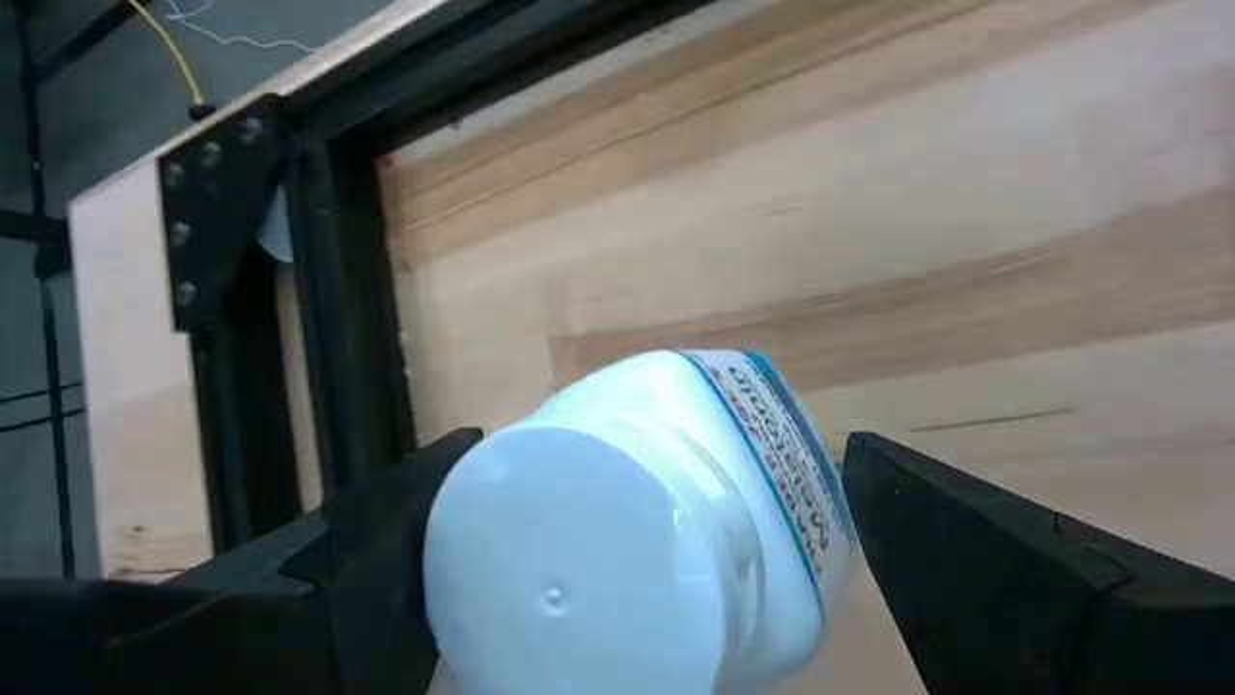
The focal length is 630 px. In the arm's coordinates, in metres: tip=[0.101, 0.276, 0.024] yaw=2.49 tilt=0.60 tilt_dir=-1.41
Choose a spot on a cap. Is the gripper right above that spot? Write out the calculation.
Cap: at (558, 560)
Going straight down, the gripper lands at: (679, 460)
Error right in the image ≈ 0.005 m (as if seen from straight overhead; perspective puts the point's pixel left of the landing spot)
Error up in the image ≈ -0.005 m
Image right, in the arm's axes = (cos(yaw), sin(yaw)) = (cos(2.49), sin(2.49)) = (-0.795, 0.606)
Image up, in the arm's axes = (-sin(yaw), cos(yaw)) = (-0.606, -0.795)
Move = error right × image right + error up × image up = 0.005 × (-0.795, 0.606) + (-0.005) × (-0.606, -0.795) = (-0.001, 0.007) m
New position = tip + move = (0.101, 0.276) + (-0.001, 0.007) = (0.100, 0.283) m
Distance to move = √((-0.001)² + 0.007²) = 0.007 m
Lined up (within 0.02 m)? 0.007 < 0.02, so yes
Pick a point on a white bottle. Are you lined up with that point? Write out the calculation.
White bottle: at (637, 531)
Going straight down, the gripper lands at: (679, 460)
Error right in the image ≈ 0.013 m (as if seen from straight overhead; perspective puts the point's pixel left of the landing spot)
Error up in the image ≈ -0.001 m
Image right, in the arm's axes = (cos(yaw), sin(yaw)) = (cos(2.49), sin(2.49)) = (-0.795, 0.606)
Image up, in the arm's axes = (-sin(yaw), cos(yaw)) = (-0.606, -0.795)
Move = error right × image right + error up × image up = 0.013 × (-0.795, 0.606) + (-0.001) × (-0.606, -0.795) = (-0.010, 0.009) m
New position = tip + move = (0.101, 0.276) + (-0.010, 0.009) = (0.091, 0.285) m
Distance to move = √((-0.010)² + 0.009²) = 0.013 m
Lined up (within 0.02 m)? 0.013 < 0.02, so yes
